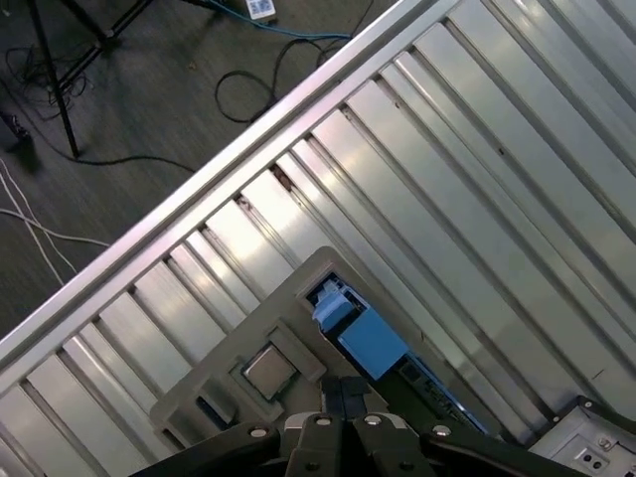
The point at 28,76 lies at roughly 1174 millimeters from the camera.
In this image, the depth of the point at 136,248 is roughly 338 millimeters.
The point at 34,46 appears at a camera distance of 1177 millimeters.
The segment joining the point at 34,46 and the point at 136,248 has a length of 1243 millimeters.
